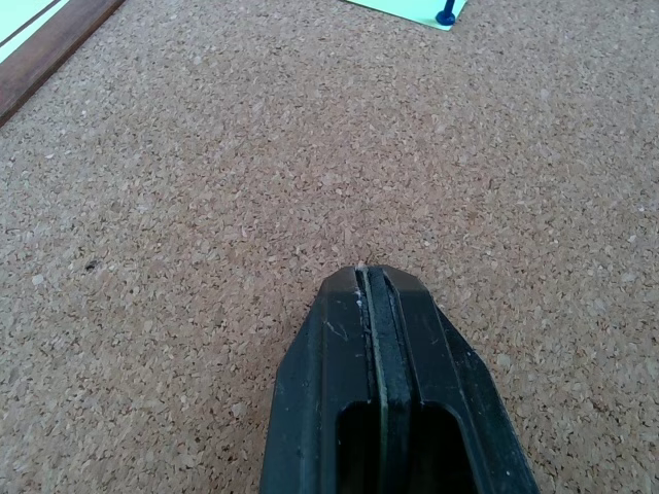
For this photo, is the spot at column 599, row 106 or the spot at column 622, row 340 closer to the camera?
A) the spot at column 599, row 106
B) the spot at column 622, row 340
B
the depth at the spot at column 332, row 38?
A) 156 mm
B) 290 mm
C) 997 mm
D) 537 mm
A
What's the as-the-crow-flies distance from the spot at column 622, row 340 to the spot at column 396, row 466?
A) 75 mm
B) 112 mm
A
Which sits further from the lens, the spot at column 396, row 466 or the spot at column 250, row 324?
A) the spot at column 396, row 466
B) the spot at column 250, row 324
B
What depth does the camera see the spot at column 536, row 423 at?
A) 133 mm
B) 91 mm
B
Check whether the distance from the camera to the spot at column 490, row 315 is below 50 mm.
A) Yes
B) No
B
